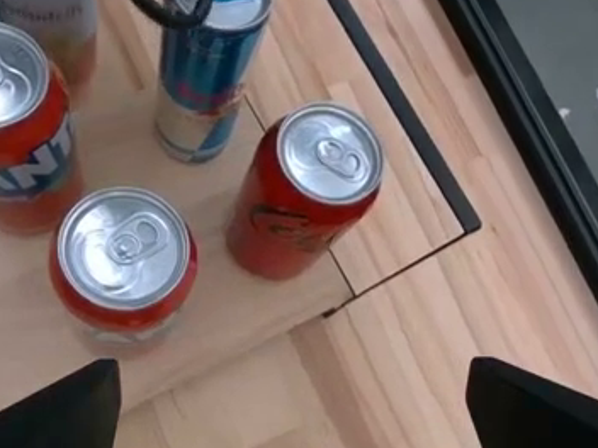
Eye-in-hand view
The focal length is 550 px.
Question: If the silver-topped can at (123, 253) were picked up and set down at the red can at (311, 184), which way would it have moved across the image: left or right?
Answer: right

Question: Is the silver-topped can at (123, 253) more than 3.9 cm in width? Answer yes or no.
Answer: yes

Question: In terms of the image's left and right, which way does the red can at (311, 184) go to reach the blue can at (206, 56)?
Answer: left

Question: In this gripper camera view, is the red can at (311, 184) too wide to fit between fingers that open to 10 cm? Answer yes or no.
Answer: no

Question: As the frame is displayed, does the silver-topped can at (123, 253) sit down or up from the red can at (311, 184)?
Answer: down

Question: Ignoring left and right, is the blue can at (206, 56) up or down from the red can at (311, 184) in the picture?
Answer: up

